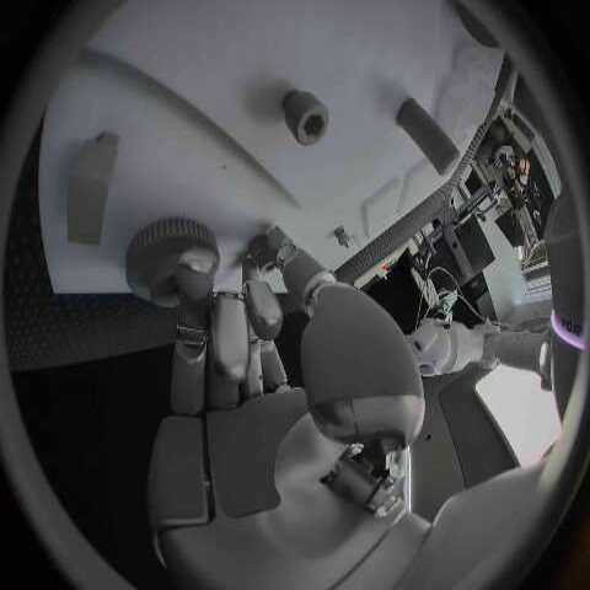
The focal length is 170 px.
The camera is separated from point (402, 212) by 24.1 cm.
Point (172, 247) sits 7.2 cm from the camera.
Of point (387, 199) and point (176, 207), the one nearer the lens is point (176, 207).
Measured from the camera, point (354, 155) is 8.3 cm away.
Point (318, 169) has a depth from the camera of 8.0 cm.
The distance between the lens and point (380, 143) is 8.2 cm.
